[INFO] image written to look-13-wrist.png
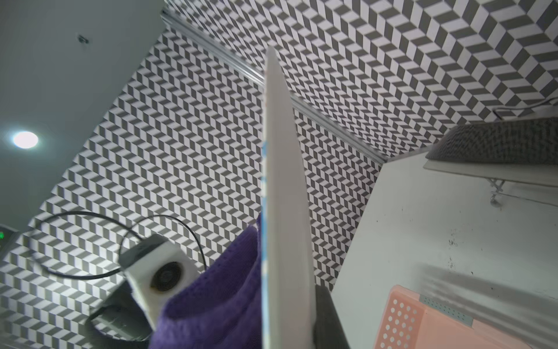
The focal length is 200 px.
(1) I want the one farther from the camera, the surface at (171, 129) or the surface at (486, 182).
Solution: The surface at (171, 129).
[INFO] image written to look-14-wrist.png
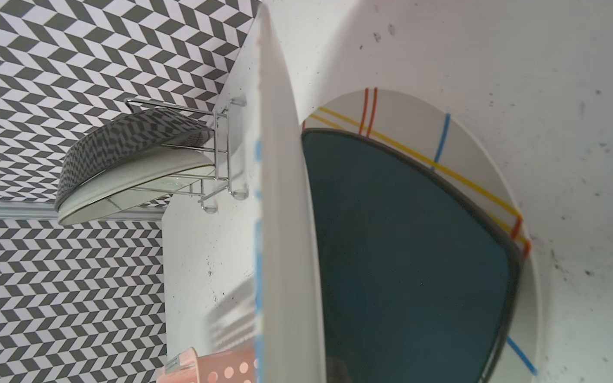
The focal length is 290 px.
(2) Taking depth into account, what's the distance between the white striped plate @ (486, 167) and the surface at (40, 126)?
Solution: ~643 millimetres.
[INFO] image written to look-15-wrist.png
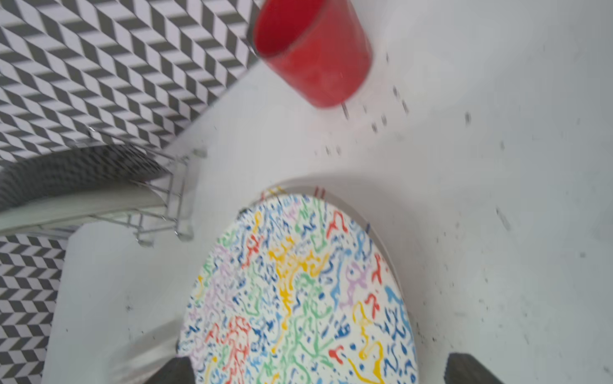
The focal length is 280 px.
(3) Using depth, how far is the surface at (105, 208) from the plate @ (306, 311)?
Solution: ~241 millimetres.
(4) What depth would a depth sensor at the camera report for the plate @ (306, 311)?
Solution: ~209 millimetres.
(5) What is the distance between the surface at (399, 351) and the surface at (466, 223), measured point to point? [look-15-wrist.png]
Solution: ~96 millimetres.
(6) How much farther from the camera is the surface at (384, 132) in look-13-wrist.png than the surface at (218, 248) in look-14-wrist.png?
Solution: 227 millimetres.
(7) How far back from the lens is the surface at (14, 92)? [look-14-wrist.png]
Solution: ~406 millimetres.
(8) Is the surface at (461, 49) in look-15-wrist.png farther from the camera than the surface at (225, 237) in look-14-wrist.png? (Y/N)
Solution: N.
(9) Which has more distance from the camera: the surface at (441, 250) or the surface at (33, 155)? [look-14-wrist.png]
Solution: The surface at (33, 155).
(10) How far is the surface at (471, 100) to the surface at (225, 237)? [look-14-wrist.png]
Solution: ~321 millimetres.
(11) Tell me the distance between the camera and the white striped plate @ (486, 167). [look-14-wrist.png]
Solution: ~156 millimetres.
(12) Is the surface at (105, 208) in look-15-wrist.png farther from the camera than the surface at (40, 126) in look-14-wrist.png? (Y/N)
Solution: N.
